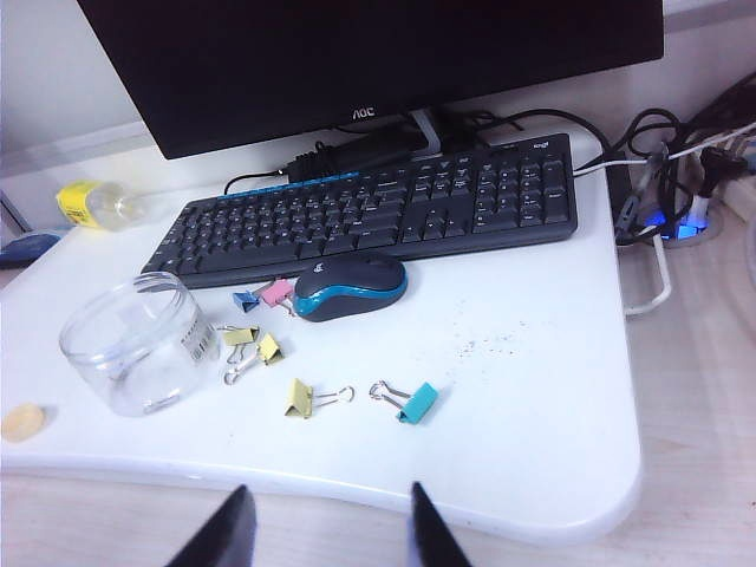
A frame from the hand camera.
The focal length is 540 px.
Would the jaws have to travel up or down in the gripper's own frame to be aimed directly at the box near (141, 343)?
In the tool frame, pointing straight at the box near (141, 343) requires the gripper to move down.
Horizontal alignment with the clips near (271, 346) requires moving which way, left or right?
I'm going with left.
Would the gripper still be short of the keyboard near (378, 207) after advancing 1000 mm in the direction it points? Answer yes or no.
No.
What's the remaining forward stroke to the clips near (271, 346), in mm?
269 mm along the approach axis.
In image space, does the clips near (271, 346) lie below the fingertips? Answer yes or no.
No.
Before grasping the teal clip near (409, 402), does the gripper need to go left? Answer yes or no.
No.
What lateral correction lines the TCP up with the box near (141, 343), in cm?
Approximately 17.1 cm to the left.
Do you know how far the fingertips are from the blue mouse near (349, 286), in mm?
The gap is 330 mm.
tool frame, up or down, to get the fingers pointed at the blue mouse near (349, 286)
Go down.
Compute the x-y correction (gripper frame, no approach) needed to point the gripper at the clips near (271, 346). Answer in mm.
To line the gripper up with the clips near (271, 346) in its own frame, it should move 86 mm to the left and 182 mm down.
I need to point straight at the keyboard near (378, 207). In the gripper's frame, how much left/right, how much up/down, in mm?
The in-plane displacement from the gripper axis to the keyboard near (378, 207) amounts to 6 mm to the left and 126 mm down.
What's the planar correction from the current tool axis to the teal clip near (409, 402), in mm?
It's 20 mm to the right and 153 mm down in the gripper's frame.
